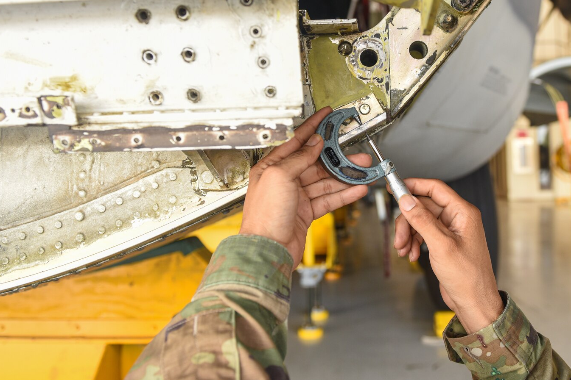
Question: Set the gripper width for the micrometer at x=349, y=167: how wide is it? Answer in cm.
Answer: 6.3 centimetres

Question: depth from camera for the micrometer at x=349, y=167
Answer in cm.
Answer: 66.7 centimetres

